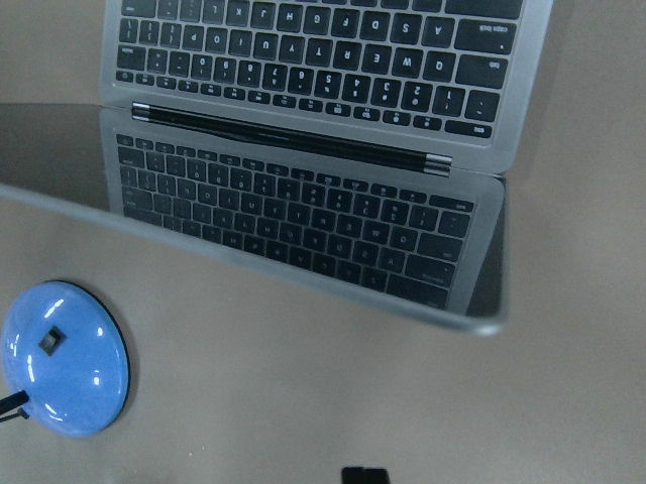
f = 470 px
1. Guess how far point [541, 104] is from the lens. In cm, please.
26.6 cm.
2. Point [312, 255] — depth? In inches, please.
4.3 in.
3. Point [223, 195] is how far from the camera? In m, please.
0.154 m.
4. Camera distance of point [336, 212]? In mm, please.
154 mm.
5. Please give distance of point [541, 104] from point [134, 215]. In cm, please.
23.9 cm.
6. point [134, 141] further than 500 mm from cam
No.
